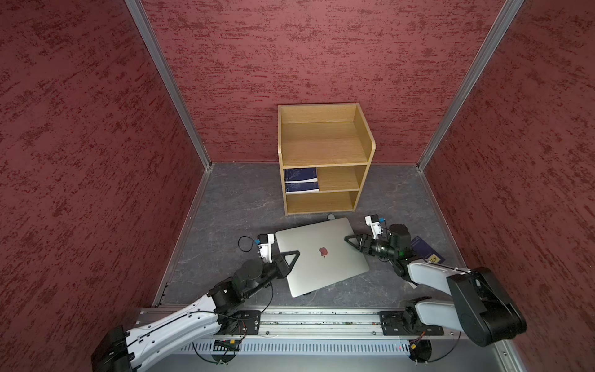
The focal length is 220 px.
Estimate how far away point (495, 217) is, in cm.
79.5
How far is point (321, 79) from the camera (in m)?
0.904
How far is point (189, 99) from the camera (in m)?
0.978
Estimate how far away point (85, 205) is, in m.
0.575
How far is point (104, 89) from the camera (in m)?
0.626
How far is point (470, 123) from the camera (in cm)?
91.5
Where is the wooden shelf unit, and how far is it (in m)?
(325, 150), 0.828 m
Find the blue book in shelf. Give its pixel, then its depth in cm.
(297, 180), 90.3 cm
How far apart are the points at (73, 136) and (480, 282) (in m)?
1.003
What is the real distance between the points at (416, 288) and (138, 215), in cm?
101.5
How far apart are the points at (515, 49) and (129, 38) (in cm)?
123.9
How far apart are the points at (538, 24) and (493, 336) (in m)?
0.847
